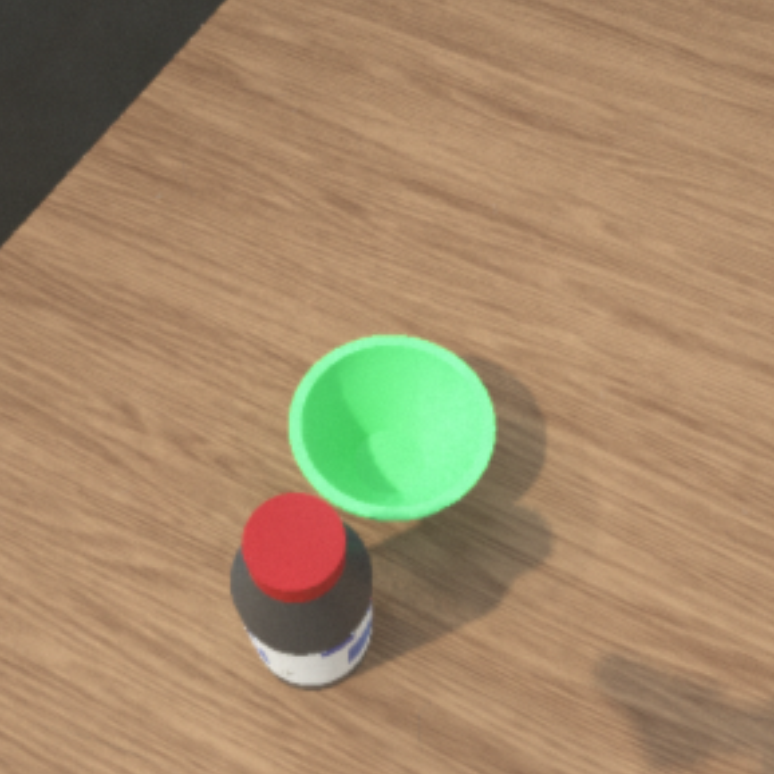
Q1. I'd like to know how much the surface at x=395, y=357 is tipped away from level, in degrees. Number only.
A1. 69

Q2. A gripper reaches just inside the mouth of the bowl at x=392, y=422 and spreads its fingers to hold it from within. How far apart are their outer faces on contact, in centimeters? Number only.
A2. 7.5

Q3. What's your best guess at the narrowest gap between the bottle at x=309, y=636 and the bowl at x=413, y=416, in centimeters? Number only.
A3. 1.8

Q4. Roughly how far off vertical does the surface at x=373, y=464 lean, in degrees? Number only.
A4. 89

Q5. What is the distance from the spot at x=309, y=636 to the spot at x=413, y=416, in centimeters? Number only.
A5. 14.5

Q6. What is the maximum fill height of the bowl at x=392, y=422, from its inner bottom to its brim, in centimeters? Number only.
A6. 3.9

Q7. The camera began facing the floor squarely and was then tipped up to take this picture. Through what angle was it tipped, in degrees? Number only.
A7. 30

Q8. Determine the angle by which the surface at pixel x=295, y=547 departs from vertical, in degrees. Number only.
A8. 90

